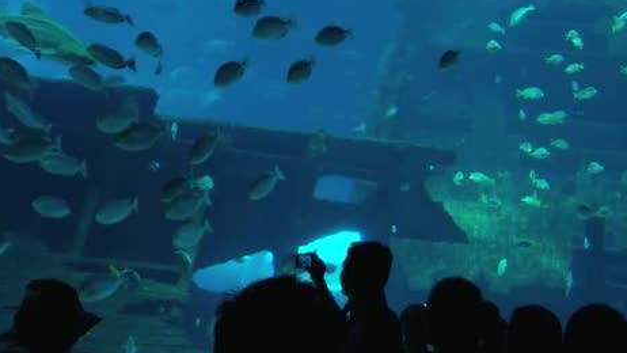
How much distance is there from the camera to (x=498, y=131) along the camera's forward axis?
775 inches

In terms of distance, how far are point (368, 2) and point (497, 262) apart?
36.1m

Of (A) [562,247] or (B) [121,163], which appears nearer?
(B) [121,163]

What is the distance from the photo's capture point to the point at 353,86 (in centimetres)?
4920

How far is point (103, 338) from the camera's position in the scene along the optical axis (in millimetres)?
8192

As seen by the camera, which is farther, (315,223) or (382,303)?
(315,223)

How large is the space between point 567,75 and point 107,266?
1790 cm

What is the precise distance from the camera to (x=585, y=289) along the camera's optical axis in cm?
1369

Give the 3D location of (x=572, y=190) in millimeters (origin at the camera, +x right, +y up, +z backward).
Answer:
(7405, -407, -17101)

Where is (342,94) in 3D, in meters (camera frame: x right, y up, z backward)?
(2.43, 6.83, -49.73)

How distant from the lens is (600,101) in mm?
21144

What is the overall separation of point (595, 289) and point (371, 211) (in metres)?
5.37

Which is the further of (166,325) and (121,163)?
(121,163)

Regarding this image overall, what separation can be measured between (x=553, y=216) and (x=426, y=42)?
35.2 feet

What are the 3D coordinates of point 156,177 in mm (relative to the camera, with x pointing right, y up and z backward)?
(-2814, -10, -10838)

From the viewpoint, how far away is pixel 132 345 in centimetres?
754

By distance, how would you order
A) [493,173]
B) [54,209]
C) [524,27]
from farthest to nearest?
[524,27] > [493,173] > [54,209]

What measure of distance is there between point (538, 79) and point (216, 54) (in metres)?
33.2

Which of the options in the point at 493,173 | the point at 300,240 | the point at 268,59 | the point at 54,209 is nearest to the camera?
the point at 54,209

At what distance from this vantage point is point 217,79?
7822 mm

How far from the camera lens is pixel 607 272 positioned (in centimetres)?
1565

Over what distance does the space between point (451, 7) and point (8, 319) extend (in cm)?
2048

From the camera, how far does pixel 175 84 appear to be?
50.7 m
